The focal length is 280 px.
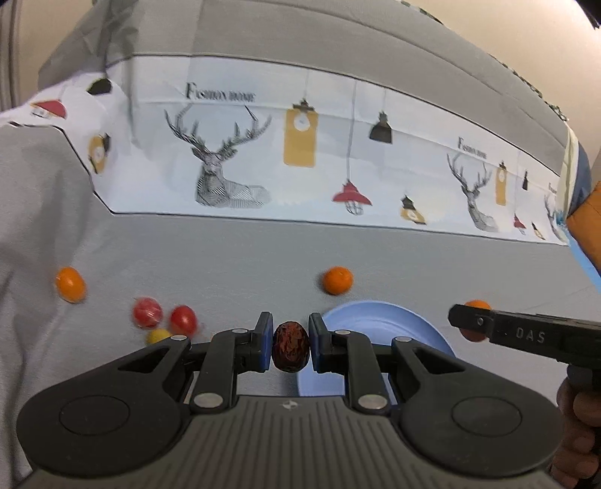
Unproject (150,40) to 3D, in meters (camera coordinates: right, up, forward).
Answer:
(-0.248, 0.369, 0.335)

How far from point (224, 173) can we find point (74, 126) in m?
0.266

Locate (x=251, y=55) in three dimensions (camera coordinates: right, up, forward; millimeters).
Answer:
(-72, 353, 409)

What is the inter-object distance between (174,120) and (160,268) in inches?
10.96

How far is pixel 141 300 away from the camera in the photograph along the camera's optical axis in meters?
0.251

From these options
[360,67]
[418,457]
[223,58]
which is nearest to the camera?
[418,457]

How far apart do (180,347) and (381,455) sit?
71 mm

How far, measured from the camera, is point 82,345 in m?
0.217

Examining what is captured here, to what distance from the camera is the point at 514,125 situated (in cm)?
57.9

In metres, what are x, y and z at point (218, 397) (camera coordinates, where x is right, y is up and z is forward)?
(-0.018, -0.036, 0.061)

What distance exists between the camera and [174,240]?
1.164ft

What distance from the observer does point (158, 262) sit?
1.057ft

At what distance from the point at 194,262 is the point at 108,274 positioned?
0.374 feet

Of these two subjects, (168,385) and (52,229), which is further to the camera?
(52,229)

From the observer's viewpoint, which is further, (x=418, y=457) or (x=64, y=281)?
(x=64, y=281)

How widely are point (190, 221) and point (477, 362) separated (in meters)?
0.459

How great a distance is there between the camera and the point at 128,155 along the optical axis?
0.419 metres

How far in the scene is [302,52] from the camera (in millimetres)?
425

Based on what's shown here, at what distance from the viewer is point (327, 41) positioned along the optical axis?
1.381 feet

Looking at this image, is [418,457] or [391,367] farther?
[391,367]

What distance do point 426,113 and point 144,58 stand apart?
1.920 feet

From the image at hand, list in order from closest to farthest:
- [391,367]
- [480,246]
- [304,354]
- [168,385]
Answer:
[168,385]
[391,367]
[304,354]
[480,246]

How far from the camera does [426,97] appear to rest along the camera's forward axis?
1.657 feet
